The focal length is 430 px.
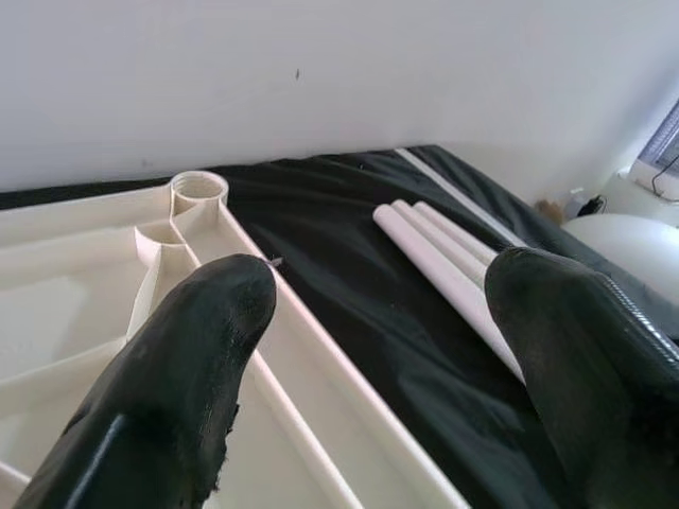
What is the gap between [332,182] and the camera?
0.590m

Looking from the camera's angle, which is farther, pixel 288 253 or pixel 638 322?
pixel 288 253

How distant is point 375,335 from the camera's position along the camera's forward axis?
37.8cm

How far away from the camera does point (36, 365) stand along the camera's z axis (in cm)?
26.5

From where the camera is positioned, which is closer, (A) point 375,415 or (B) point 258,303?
(B) point 258,303

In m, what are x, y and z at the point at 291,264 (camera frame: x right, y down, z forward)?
(-0.053, 0.011, 0.432)

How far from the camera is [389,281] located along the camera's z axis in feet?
1.473

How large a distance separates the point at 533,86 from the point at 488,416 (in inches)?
28.36

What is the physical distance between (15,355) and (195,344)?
27.5 cm

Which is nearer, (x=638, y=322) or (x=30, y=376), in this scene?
(x=638, y=322)

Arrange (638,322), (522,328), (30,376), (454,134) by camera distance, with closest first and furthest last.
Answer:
(638,322) → (522,328) → (30,376) → (454,134)

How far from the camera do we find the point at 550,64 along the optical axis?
2.678 ft

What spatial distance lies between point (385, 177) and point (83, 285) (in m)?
0.443

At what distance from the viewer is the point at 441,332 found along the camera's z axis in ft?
1.302

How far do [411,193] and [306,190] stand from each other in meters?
0.169

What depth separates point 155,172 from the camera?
1.487 ft

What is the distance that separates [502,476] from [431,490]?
0.071m

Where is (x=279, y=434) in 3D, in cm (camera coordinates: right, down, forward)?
(-3.9, 11.0, 25.9)

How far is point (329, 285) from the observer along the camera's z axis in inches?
16.61

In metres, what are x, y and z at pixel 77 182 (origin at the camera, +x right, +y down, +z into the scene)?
(-0.254, -0.067, 0.407)

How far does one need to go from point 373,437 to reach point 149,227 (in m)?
0.263

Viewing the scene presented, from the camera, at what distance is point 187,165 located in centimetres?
47.5

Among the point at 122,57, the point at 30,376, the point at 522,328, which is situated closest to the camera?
the point at 522,328
